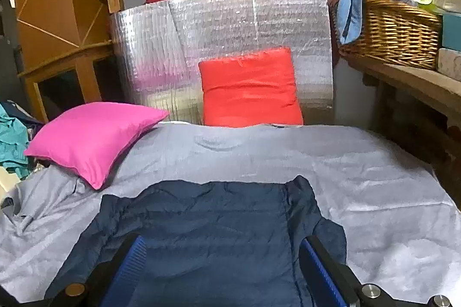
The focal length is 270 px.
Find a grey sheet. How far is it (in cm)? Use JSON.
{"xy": [366, 207], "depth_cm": 48.7}
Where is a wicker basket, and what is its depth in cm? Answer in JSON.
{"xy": [392, 35], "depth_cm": 59.5}
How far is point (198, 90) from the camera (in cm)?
120.3
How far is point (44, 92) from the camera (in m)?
1.07
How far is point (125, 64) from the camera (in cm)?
115.5
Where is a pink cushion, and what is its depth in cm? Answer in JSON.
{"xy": [95, 139], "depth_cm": 72.7}
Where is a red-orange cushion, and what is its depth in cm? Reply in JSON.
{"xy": [250, 87], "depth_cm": 102.8}
